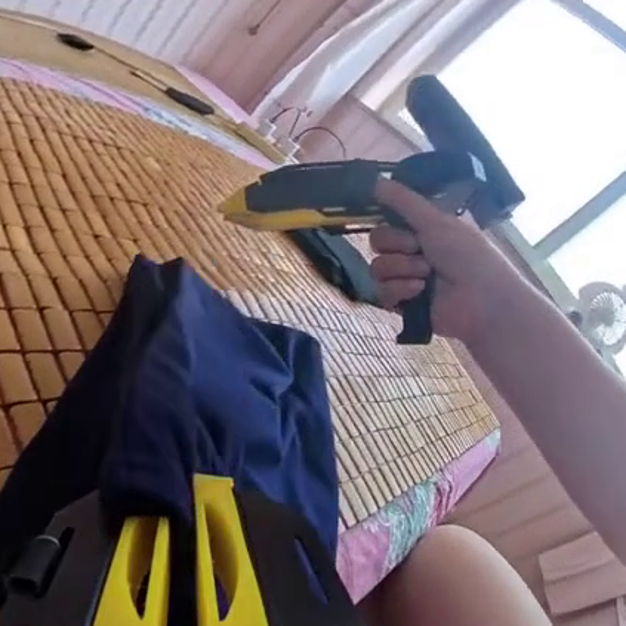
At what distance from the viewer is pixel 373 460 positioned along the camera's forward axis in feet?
1.561

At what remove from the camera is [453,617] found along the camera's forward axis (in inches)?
14.51

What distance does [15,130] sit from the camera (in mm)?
456

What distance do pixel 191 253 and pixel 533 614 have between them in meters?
0.567

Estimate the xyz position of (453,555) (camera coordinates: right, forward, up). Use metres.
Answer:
(0.189, 0.450, -0.273)

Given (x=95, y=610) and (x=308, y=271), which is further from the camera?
(x=308, y=271)

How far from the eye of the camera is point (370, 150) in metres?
2.127

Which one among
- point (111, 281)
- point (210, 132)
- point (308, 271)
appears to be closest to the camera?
point (111, 281)

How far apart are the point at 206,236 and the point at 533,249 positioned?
5.861 feet

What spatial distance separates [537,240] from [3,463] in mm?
2181

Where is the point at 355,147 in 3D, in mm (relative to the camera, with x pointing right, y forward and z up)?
(244, 2160, 842)

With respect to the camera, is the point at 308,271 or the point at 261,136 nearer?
the point at 308,271

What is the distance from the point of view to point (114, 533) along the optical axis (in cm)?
7.6

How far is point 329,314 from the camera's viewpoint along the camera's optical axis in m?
0.678

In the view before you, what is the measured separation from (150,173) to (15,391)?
1.571 ft

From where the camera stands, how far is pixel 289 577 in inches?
2.95

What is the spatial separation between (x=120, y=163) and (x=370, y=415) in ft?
1.626

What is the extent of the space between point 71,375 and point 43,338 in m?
0.036

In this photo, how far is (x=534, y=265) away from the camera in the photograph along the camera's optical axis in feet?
6.144

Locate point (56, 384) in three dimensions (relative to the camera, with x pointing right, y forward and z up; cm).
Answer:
(-16.4, 23.7, -3.7)

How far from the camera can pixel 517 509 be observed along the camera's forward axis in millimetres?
1657

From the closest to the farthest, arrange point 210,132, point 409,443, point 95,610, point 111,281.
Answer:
point 95,610, point 111,281, point 409,443, point 210,132

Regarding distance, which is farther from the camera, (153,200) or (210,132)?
(210,132)
